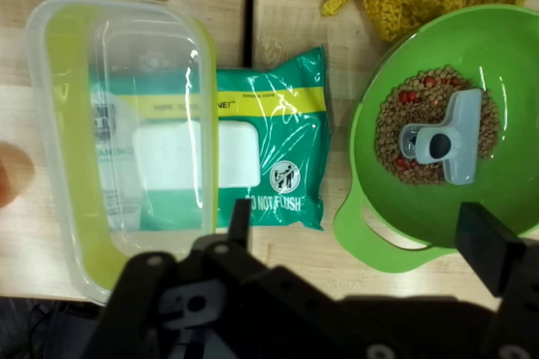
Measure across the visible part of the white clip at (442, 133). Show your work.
Physical size ≈ 7.1 cm
Edge pixels: (400, 130), (478, 137)
Apparent size = √((478 − 400)² + (137 − 130)²) = 78 px
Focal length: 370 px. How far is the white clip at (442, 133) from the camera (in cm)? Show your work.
Distance from the camera = focal length × physical size / apparent size = 370 × 7.1 / 78 = 33.7 cm
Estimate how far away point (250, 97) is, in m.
0.314
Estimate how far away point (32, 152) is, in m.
0.373
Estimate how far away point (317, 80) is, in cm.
32.8
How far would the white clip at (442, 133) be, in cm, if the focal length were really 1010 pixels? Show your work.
Distance from the camera = focal length × physical size / apparent size = 1010 × 7.1 / 78 = 91.9 cm
